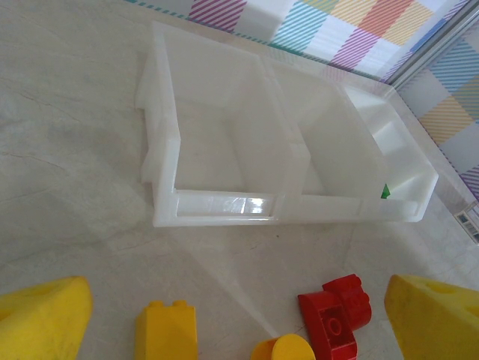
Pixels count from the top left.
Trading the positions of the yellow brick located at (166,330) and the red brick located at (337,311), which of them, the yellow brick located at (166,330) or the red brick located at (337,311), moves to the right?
the yellow brick
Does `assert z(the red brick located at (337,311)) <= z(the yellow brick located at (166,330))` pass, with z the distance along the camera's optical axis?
no
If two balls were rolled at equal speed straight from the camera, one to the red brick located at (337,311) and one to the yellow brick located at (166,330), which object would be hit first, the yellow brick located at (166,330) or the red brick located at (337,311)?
the yellow brick
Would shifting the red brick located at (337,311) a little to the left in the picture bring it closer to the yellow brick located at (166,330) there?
yes
